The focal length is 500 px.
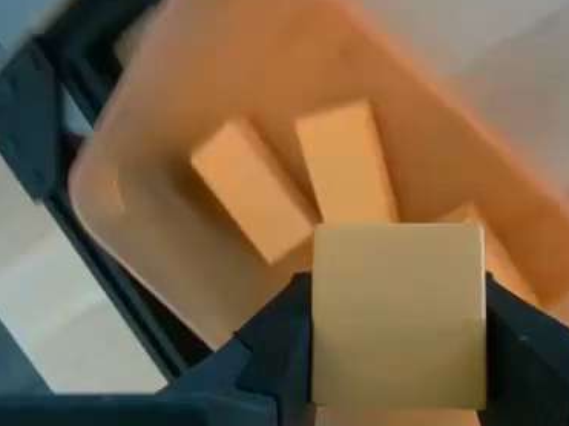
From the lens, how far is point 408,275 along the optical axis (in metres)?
0.083

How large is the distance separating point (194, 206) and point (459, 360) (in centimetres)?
17.6

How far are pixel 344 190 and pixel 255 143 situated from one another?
0.159 ft

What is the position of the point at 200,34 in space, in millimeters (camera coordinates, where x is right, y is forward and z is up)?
(-30, 186, 65)

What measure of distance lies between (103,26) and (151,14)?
0.072ft

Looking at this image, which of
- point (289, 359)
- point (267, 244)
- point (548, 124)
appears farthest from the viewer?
point (267, 244)

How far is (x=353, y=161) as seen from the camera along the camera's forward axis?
0.197 meters

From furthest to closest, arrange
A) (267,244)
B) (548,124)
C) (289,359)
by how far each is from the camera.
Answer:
(267,244) > (548,124) > (289,359)

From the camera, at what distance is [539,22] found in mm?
174

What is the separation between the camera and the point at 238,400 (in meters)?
0.058

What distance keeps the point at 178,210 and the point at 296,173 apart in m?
0.056

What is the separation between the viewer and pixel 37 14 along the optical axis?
0.873 feet

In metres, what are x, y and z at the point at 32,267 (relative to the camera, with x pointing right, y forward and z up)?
(-0.150, 0.318, -0.033)

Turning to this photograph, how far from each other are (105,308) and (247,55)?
174 millimetres

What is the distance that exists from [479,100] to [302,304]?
0.140 metres

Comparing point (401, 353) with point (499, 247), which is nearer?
point (401, 353)

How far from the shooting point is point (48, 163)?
254 millimetres

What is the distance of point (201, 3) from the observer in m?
0.171

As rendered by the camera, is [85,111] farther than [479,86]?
Yes

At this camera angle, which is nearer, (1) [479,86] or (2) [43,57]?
(1) [479,86]

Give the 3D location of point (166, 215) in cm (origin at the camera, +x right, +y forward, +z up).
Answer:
(-5.1, 22.5, -0.1)

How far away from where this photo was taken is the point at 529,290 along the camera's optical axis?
7.87 inches

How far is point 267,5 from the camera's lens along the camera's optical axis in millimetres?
208
